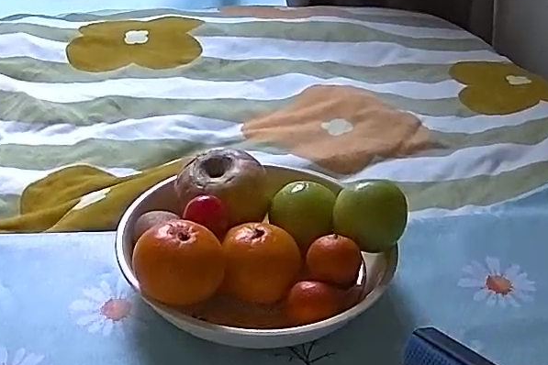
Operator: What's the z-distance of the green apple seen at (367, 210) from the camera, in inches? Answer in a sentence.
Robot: From the lens, the green apple seen at (367, 210) is about 17.5 in away.
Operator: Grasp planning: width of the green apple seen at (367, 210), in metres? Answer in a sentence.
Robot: Width-wise, the green apple seen at (367, 210) comes in at 0.051 m.
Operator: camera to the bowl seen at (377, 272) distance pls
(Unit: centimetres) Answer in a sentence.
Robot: Looking through the camera, the bowl seen at (377, 272) is about 45.9 cm away.
